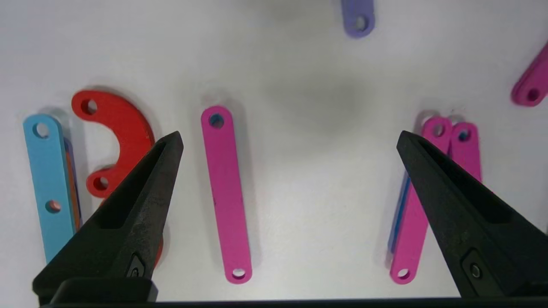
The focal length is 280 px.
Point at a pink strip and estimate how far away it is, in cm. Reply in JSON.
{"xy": [217, 125], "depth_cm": 17.9}
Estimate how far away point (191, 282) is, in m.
0.212
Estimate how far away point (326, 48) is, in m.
0.179
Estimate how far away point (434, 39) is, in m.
0.182
